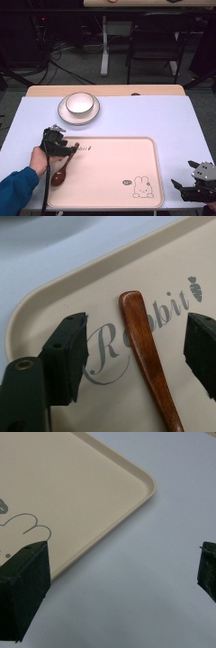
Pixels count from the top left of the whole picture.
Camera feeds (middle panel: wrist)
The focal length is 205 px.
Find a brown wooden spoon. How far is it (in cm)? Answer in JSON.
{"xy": [149, 357], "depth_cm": 12.4}
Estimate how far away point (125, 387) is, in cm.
12.0
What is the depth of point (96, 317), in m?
0.13
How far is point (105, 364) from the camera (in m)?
0.12
